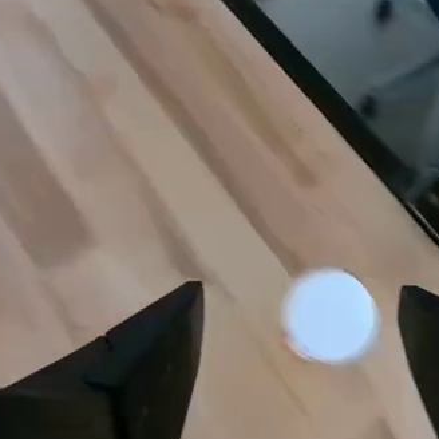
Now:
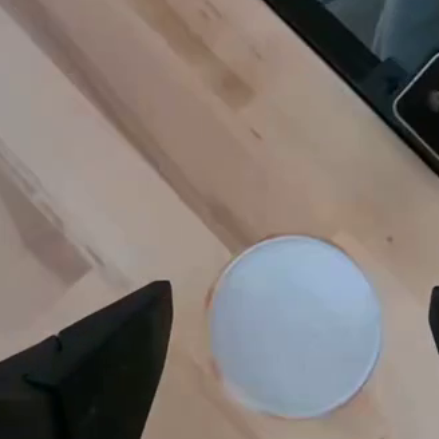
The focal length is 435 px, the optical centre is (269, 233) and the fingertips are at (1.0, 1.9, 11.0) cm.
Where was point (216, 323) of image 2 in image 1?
[287, 313]
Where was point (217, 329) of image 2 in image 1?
[288, 313]
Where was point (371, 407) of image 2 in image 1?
[364, 375]
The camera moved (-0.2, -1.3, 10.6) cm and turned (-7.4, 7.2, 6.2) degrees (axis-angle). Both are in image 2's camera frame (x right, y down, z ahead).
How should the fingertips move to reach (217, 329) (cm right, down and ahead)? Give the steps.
Match in image 1: (288, 313)
Lens distortion: small
Corrected for the turn = (288, 313) rotated by (7.4, -7.2, -6.2) degrees = (239, 257)
Shift in y = 257 - 329 = -72 px
Pixels from centre = 257 - 233 = 24 px
Depth = (focal length · move down - pixels from centre · move ahead) / shift = (435 · (-1.3) - 24 · 10.6) / (-72) = (-565.5 - 254.4) / (-72) = -819.9 / (-72) = 11.4 cm
Right of the camera = (x - centre x) · depth / focal length = (217 - 269) · 11.4 / 435 = -1.4 cm
Down from the camera = (y - centre y) · depth / focal length = (329 - 233) · 11.4 / 435 = 2.5 cm
Offset = (right, down, depth) - fingertips = (-1.4, 2.5, 11.4) - (1.0, 1.9, 11.0) = (-2.4, 0.6, 0.4) cm
Would the fingertips close on that exact spot? maybe
